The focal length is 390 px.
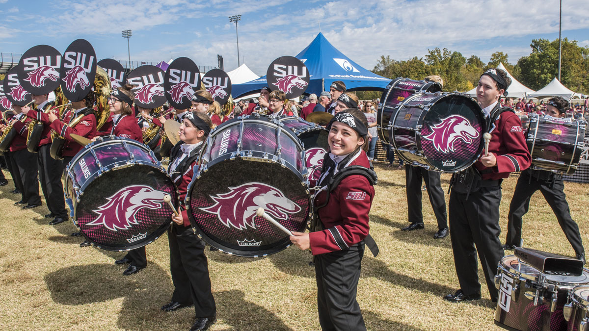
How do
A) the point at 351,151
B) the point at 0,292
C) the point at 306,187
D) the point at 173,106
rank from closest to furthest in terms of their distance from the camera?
the point at 306,187 → the point at 351,151 → the point at 0,292 → the point at 173,106

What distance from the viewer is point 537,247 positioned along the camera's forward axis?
531cm

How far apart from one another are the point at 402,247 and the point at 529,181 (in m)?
1.85

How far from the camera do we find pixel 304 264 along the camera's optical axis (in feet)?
16.5

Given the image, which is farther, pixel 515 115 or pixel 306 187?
pixel 515 115

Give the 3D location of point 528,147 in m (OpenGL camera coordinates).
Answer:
(2.56, 0.19, -4.28)

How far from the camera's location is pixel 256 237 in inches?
90.0

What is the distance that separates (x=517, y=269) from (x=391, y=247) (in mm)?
3206

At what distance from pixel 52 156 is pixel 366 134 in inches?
206

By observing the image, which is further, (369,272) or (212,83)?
(212,83)

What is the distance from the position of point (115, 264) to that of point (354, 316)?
383cm

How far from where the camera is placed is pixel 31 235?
641cm

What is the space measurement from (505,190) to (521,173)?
3720mm

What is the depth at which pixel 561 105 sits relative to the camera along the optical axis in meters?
6.10

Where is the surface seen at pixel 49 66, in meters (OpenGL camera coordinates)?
(-3.92, 1.58, -6.27)

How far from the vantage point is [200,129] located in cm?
341

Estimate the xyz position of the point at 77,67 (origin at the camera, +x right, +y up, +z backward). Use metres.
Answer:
(-2.91, 1.31, -5.24)

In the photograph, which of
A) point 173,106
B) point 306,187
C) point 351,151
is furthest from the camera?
point 173,106

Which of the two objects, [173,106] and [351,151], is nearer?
[351,151]

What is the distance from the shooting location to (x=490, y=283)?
12.1ft

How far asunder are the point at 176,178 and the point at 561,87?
3497 centimetres

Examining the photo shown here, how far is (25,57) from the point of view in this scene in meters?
6.12

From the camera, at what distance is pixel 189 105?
7.28 meters
